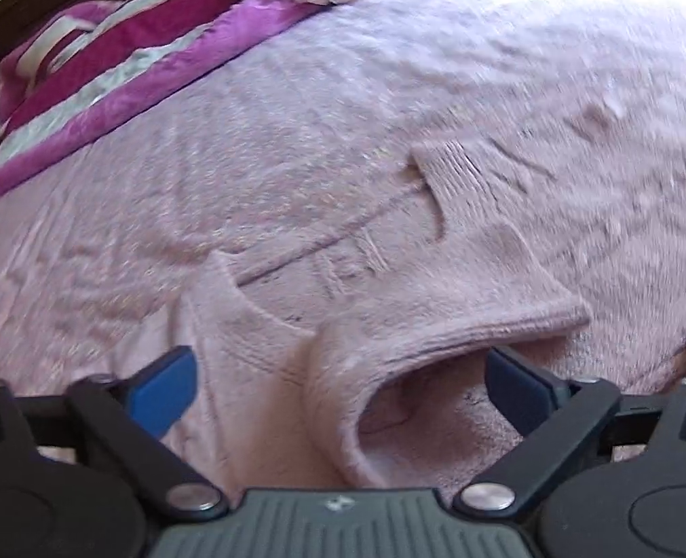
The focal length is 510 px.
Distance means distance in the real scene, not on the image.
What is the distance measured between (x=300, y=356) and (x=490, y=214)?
0.411 feet

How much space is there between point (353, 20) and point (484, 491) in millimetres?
948

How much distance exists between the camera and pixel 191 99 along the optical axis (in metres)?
0.856

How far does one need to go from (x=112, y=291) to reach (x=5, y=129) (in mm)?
1505

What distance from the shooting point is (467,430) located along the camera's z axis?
17.2 centimetres

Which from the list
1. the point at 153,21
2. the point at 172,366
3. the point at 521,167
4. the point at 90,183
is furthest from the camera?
the point at 153,21

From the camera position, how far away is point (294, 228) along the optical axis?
34.7 cm

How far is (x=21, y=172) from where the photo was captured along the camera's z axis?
1.008 m

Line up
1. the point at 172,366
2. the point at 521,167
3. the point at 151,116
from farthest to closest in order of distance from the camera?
the point at 151,116, the point at 521,167, the point at 172,366

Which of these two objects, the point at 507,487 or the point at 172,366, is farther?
the point at 172,366

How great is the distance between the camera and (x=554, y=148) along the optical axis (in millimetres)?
293

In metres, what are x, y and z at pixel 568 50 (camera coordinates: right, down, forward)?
(0.223, -0.219, 0.423)

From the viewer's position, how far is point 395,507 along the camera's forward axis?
0.209 ft

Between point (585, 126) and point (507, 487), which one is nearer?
point (507, 487)

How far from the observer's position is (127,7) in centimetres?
137.1

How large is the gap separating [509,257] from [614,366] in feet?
0.228

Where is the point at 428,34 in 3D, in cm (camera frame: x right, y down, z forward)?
(11.9, -33.2, 62.7)

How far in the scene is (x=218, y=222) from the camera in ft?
1.306

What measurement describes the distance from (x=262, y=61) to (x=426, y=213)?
69.3 centimetres

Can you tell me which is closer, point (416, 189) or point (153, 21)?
point (416, 189)

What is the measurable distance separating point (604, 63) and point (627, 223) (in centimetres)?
23.6

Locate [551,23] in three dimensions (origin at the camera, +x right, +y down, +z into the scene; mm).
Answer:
(250, -297, 505)

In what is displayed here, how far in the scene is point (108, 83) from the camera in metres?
1.221
